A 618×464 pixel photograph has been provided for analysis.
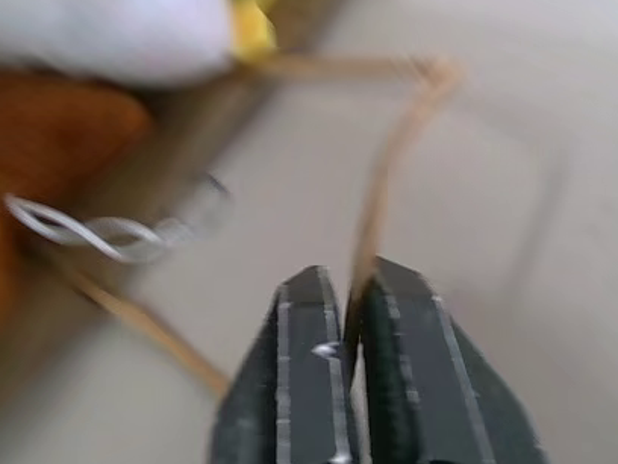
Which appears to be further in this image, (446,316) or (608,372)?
(608,372)

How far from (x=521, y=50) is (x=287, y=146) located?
0.063m

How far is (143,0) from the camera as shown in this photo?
14.1 cm

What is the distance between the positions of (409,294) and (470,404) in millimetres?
19

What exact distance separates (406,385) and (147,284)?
0.314ft

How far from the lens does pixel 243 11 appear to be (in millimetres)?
164

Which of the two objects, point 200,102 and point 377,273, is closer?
point 377,273

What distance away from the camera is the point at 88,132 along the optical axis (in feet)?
0.499

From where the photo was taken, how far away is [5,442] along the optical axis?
137mm

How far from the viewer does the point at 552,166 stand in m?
0.131

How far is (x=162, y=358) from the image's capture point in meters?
0.137

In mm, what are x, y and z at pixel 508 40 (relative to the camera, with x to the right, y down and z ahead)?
(50, -48, 151)

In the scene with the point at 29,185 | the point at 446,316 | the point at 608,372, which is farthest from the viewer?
the point at 29,185

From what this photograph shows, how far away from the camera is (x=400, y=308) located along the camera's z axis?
7.7 centimetres

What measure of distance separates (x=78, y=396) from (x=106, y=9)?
0.301 ft

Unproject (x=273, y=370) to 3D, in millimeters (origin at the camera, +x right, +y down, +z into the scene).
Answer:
(-4, 16, 70)

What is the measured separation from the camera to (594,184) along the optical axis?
127 mm

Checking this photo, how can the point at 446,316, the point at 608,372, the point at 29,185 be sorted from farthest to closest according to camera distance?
1. the point at 29,185
2. the point at 608,372
3. the point at 446,316

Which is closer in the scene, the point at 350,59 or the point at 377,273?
the point at 377,273

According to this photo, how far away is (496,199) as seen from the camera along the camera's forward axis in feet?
0.428

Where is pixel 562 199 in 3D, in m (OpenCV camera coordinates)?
(0.053, -0.007, 0.127)
